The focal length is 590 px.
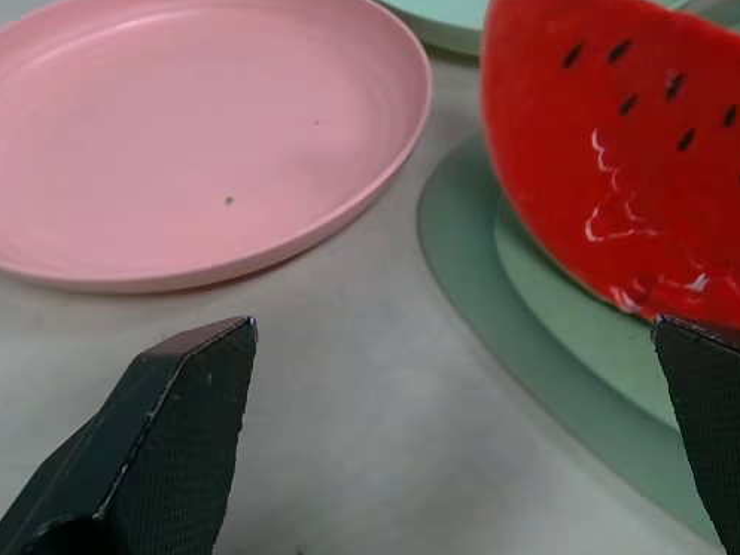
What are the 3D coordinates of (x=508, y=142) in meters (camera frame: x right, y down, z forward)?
(0.042, -0.041, 0.178)

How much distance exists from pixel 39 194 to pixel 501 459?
0.191 metres

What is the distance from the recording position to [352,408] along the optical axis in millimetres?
168

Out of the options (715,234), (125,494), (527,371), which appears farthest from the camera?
(527,371)

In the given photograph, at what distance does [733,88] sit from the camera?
0.137 meters

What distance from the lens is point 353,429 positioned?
0.539ft

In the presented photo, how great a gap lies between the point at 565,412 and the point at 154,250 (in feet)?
0.473

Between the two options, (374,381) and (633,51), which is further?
(374,381)

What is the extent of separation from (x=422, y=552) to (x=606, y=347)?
79mm

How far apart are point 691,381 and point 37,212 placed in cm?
21.8

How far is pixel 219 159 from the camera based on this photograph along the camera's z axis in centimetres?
23.6

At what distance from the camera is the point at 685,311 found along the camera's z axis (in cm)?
15.9

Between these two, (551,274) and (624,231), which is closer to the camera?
(624,231)

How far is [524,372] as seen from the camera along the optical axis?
0.170 m

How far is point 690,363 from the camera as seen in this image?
0.086 meters

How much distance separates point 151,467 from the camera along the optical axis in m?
0.066

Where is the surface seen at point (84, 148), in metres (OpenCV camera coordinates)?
(-0.115, -0.052, 0.243)

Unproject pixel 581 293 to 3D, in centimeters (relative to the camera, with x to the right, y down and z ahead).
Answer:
(6.6, 0.5, 18.2)

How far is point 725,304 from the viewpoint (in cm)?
15.2

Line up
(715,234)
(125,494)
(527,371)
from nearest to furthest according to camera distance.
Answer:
(125,494)
(715,234)
(527,371)

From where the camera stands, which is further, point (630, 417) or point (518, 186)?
point (518, 186)

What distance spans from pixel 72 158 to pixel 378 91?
12.6 cm

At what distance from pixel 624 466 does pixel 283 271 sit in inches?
4.74
